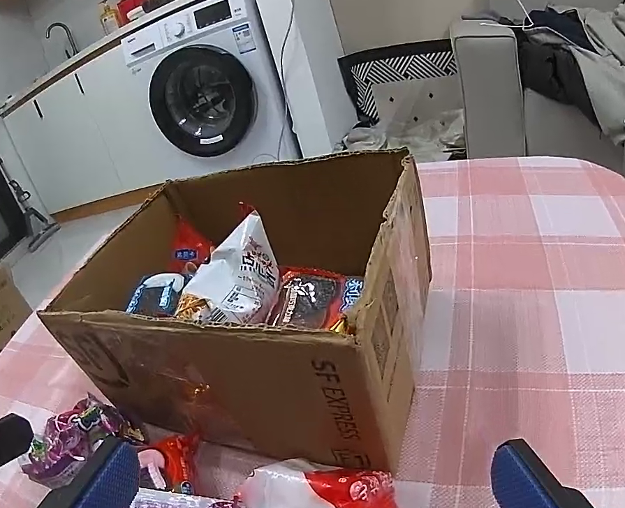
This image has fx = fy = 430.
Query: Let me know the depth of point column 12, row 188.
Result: approximately 230.1 centimeters
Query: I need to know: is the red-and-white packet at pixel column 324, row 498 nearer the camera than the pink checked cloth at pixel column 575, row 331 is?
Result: yes
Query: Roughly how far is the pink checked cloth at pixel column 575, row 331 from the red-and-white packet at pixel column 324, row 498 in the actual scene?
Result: approximately 18.8 centimeters
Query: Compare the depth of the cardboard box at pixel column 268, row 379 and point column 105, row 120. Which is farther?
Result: point column 105, row 120
